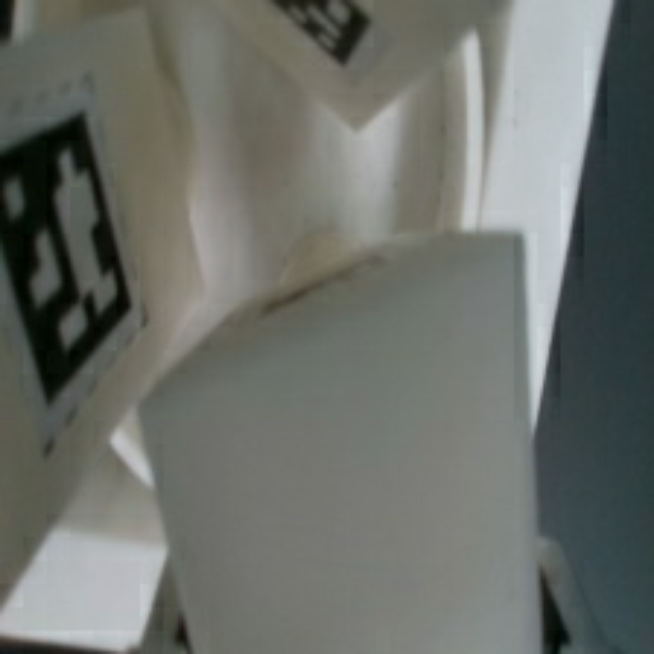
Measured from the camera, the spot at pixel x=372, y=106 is 85 mm away.
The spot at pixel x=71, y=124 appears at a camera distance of 73 mm.
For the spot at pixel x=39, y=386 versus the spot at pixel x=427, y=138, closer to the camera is the spot at pixel x=39, y=386.
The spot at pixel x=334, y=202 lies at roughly 124 mm from the camera.
